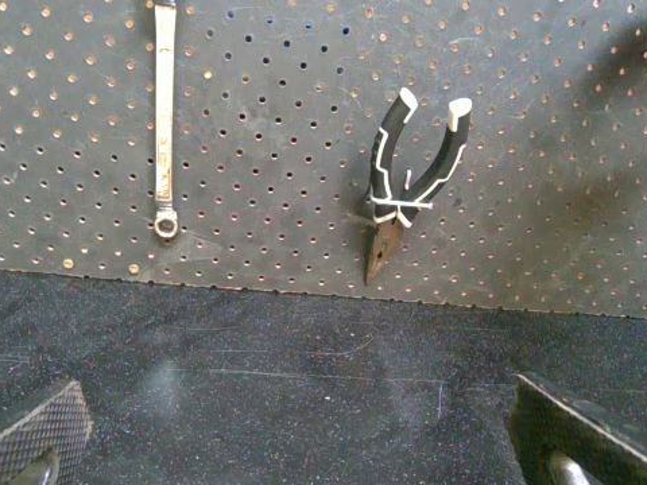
Please find the distance between the wrench and the gripper's fingertips. (in m) Leave out the unit. 0.269
How far must I translate sideways so my jaws align with the pliers (m)? right by 0.064
Distance from the jaw tips to the pliers along the approach axis (m)? Leave out the unit. 0.225
